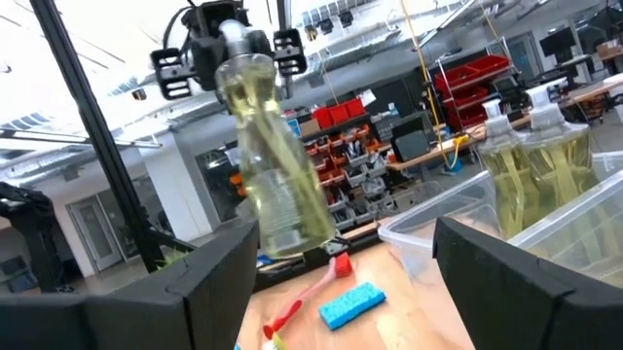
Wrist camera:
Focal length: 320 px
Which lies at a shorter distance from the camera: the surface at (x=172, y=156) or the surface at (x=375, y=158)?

The surface at (x=375, y=158)

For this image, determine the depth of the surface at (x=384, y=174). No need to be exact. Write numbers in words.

Two hundred forty-six centimetres

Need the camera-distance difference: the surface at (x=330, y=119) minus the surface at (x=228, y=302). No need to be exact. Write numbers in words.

Two hundred thirty-eight centimetres

